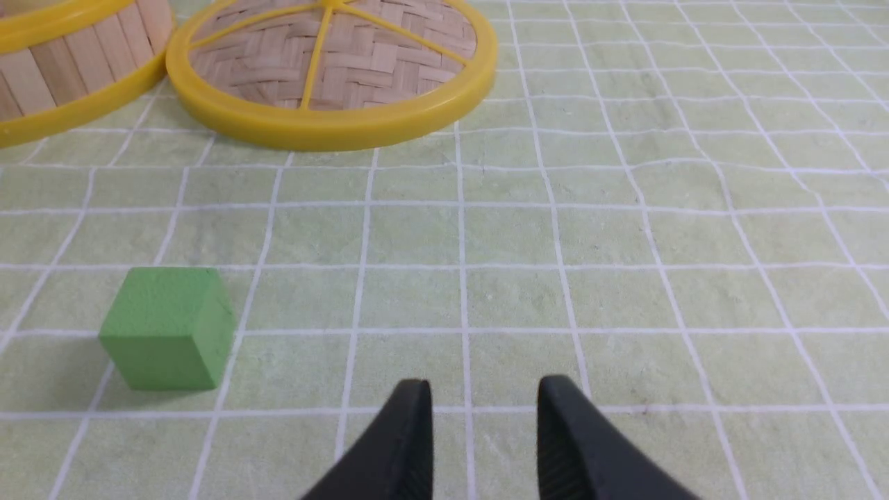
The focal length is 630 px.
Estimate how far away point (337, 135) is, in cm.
35.8
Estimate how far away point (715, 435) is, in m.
0.238
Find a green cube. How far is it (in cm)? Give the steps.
Position in the image: (167, 326)
Opposite edges: (101, 328), (235, 330)
Size in pixels = √((235 − 101)² + (330 − 328)²) = 134 px
Real size ≈ 5.0 cm
Depth = focal length × real size ÷ size in pixels = 630 × 5.0 ÷ 134 = 23.5 cm
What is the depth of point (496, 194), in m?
0.337
